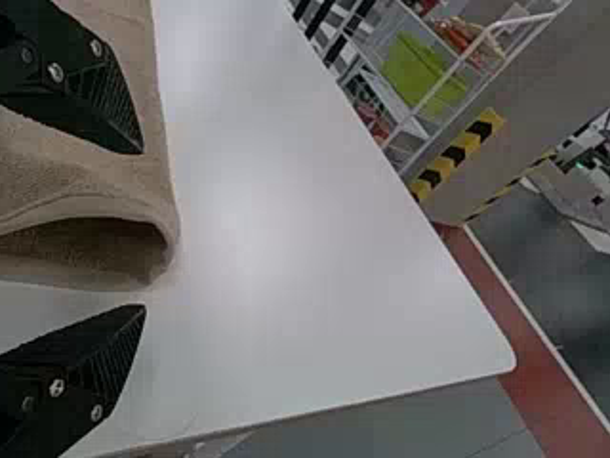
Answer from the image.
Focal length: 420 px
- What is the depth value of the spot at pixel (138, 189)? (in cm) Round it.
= 30
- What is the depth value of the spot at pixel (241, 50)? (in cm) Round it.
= 67
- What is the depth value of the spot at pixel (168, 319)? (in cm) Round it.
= 28
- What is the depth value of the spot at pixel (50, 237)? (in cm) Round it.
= 27
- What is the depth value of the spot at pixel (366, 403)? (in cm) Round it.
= 34
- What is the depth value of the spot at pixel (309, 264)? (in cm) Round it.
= 41
